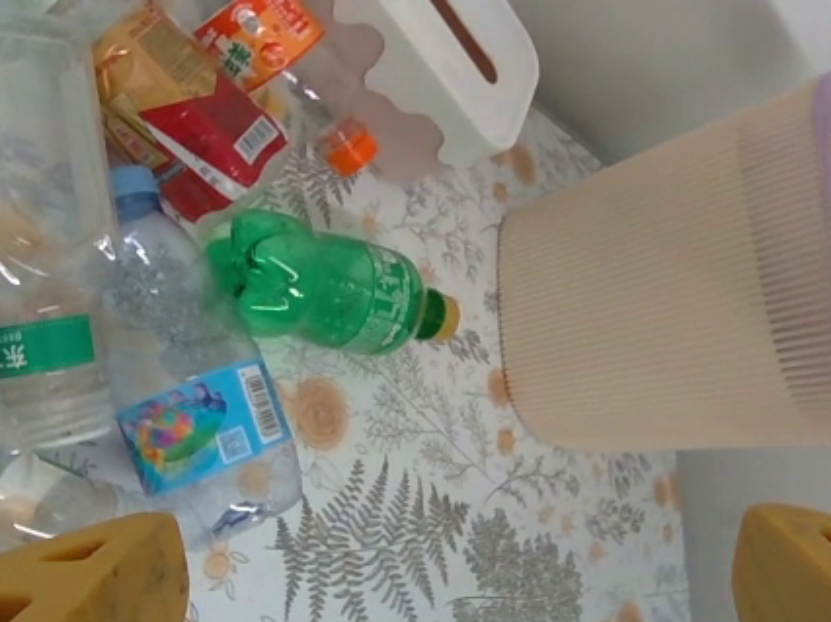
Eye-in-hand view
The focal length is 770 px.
Is the blue label at (x=207, y=426) on the gripper's right or left side?
Answer:
left
Tell me which way, left or right, the TCP should go for the beige bin at (x=711, y=295).
Answer:
right
